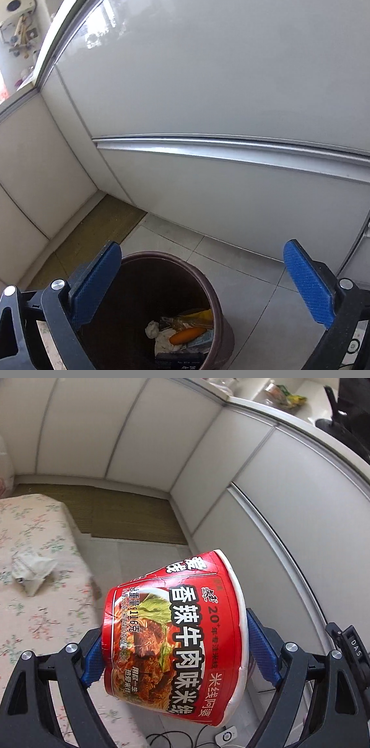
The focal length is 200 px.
Please compute the straight-line distance between point (337,101) and the orange peel at (187,335).
49.9cm
Please compute the straight-line distance between point (167,72) and point (193,196).
27.1cm
Please compute the straight-line distance between point (242,46) and point (210,93).
8.0cm
Please compute the straight-line distance between point (342,315) and point (147,89).
34.6cm
I'm trying to tell which is farther from the camera, point (242,46) or the orange peel at (187,335).
the orange peel at (187,335)
